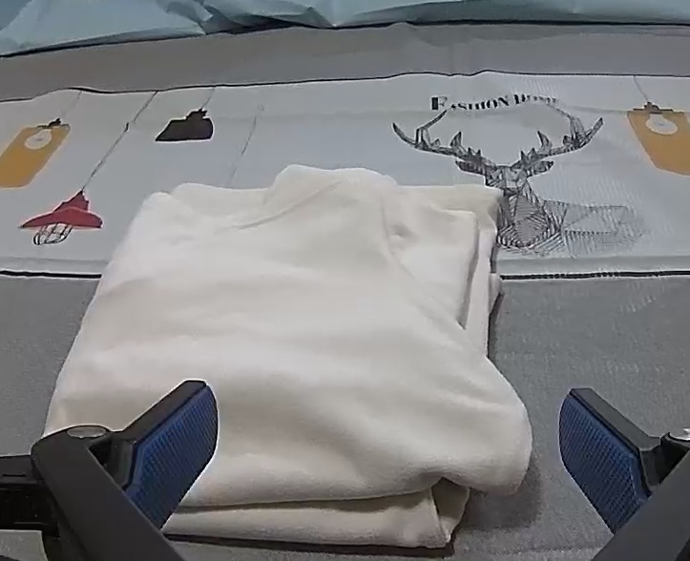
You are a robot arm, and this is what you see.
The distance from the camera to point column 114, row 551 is 7cm.
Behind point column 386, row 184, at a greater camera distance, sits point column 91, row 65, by 37cm.
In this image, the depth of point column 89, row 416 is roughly 35cm.
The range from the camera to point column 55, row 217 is 57cm.
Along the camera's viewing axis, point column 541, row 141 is 59cm out.
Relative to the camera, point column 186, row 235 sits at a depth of 47cm.
